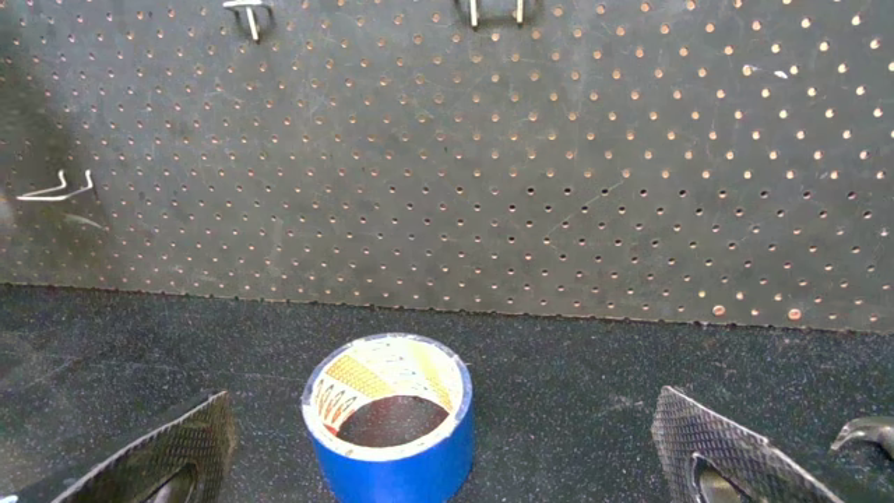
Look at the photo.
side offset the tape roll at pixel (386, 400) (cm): left 4
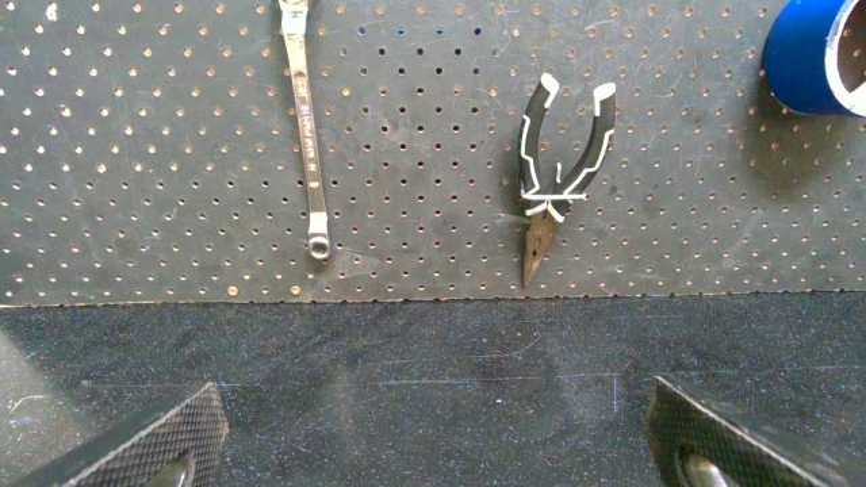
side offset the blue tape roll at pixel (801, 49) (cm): right 23
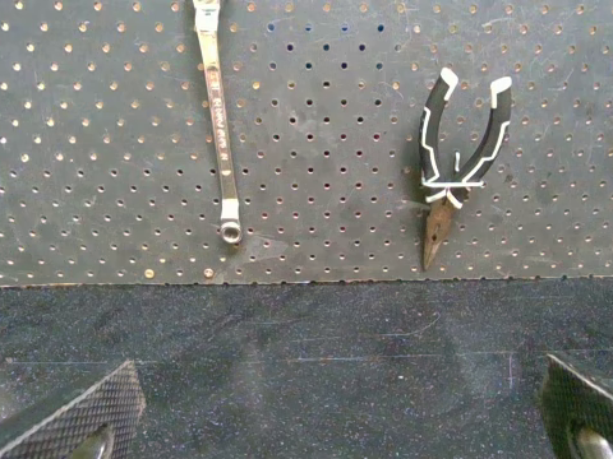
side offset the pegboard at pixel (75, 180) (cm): left 22
